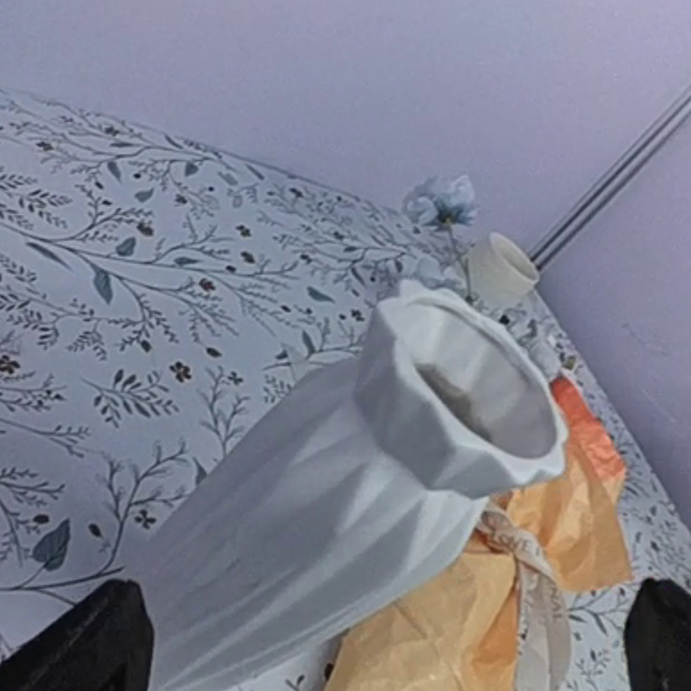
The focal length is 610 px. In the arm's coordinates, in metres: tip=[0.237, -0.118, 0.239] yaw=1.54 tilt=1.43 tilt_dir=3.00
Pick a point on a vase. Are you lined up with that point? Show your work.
Vase: pixel (352, 492)
Where the gripper would land, going straight down: below the image
Gap right in the image ≈ 0.014 m
Gap up in the image ≈ 0.055 m
Image right, in the arm's axes = (cos(yaw), sin(yaw)) = (cos(1.54), sin(1.54)) = (0.031, 1.000)
Image up, in the arm's axes = (-sin(yaw), cos(yaw)) = (-1.000, 0.031)
Move = gap right * image right + gap up * image up = 0.014 * (0.031, 1.000) + 0.055 * (-1.000, 0.031) = (-0.055, 0.016) m
New position = tip + move = (0.237, -0.118) + (-0.055, 0.016) = (0.182, -0.102) m
Length of the move = sqrt((-0.055)^2 + 0.016^2) = 0.057 m
Lined up (within 0.02 m)? 0.057 >= 0.02, so no
